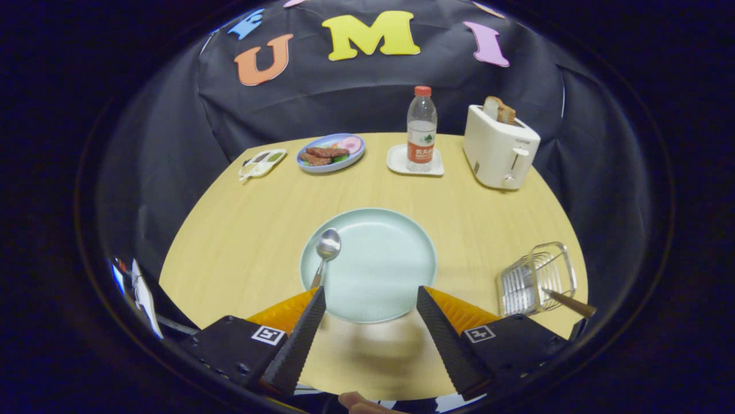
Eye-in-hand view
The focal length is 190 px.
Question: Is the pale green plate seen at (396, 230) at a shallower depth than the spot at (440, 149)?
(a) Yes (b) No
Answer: (a) Yes

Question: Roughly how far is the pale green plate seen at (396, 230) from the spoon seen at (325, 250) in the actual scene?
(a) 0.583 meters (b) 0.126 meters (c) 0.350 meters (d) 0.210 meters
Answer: (b) 0.126 meters

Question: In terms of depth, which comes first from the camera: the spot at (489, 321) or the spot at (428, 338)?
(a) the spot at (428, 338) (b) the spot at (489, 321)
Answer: (b) the spot at (489, 321)

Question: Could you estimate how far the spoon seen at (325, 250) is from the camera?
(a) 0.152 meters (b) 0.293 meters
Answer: (b) 0.293 meters

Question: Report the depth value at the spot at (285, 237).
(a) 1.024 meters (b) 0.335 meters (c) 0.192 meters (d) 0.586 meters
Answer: (b) 0.335 meters

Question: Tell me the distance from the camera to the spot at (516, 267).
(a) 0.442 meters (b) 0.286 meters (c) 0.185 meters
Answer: (c) 0.185 meters

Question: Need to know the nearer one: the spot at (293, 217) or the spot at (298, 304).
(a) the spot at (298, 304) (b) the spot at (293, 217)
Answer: (a) the spot at (298, 304)

